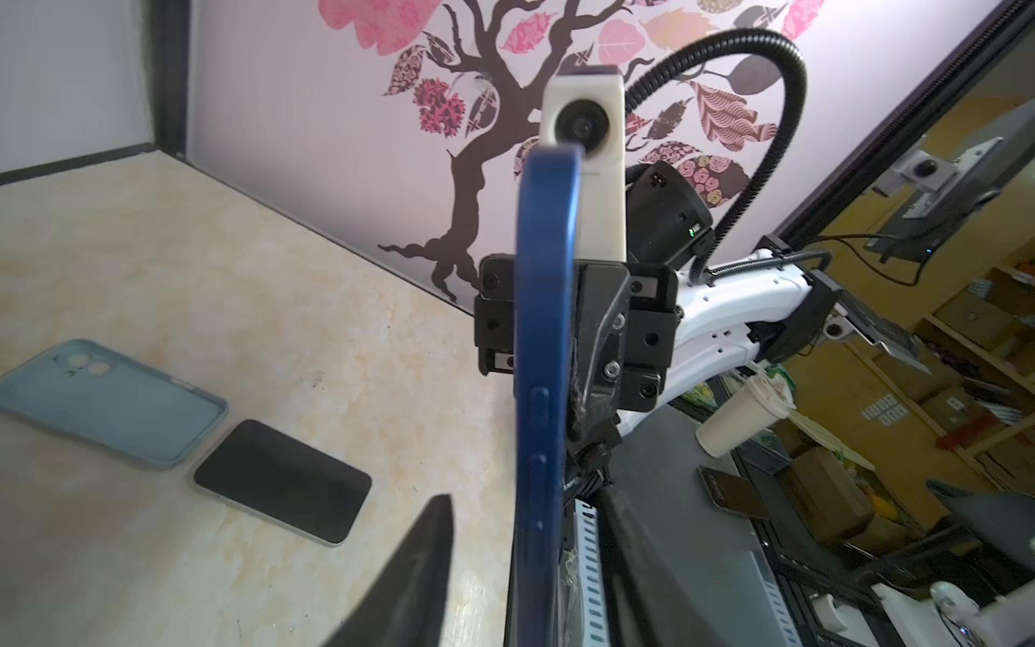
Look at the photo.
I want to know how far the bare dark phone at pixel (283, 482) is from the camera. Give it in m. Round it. 0.36 m
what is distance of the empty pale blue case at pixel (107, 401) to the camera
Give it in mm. 334 mm
